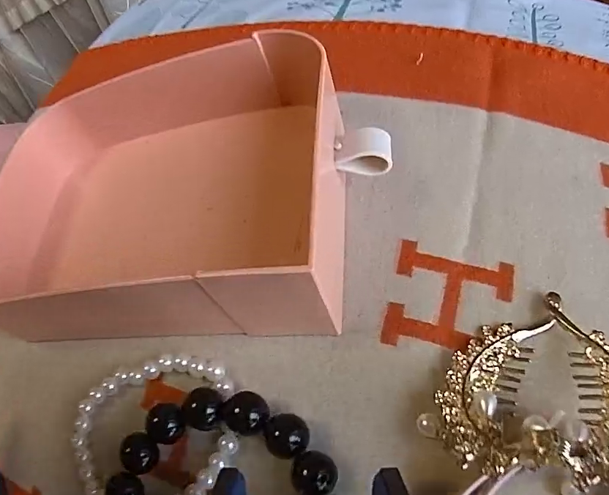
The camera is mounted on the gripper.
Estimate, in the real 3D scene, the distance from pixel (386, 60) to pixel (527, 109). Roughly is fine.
about 8 centimetres
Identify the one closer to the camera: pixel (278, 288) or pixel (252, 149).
pixel (278, 288)
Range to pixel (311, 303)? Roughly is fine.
about 14 centimetres
